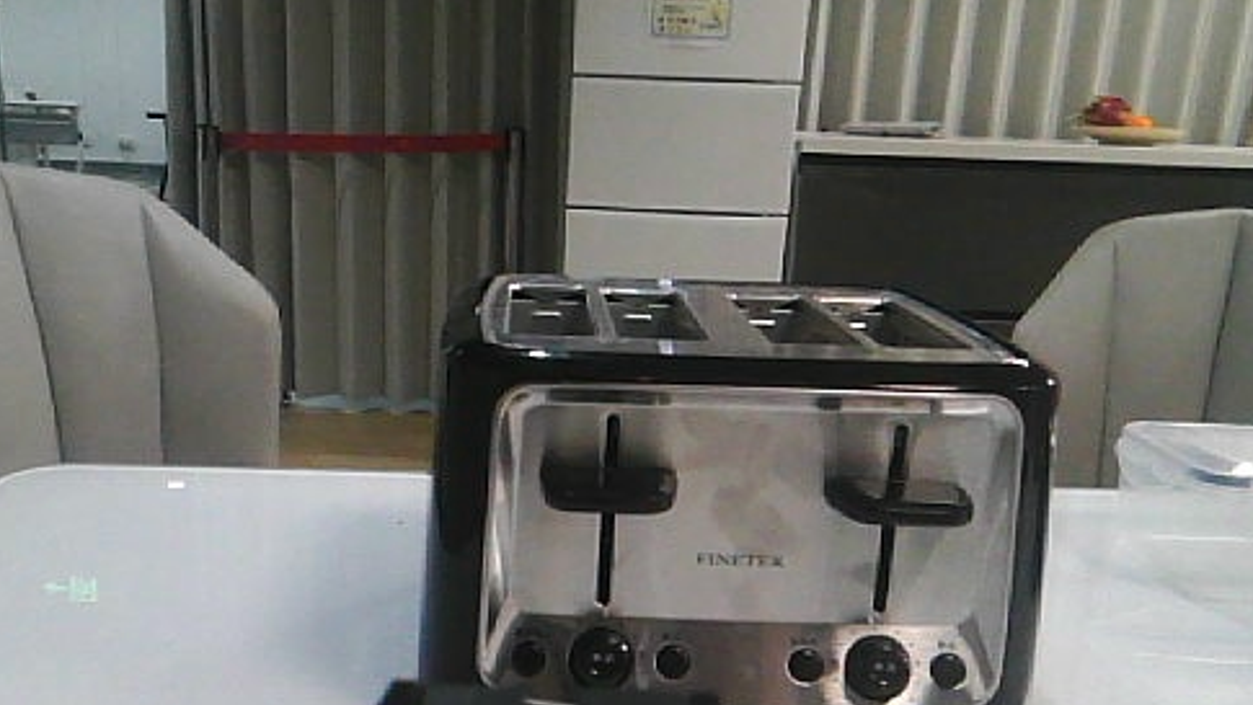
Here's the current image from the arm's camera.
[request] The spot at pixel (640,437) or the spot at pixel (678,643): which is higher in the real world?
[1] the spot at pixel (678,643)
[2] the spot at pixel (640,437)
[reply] [2]
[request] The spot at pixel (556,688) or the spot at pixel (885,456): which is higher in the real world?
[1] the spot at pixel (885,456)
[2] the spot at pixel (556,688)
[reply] [1]
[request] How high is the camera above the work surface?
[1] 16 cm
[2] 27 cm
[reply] [2]
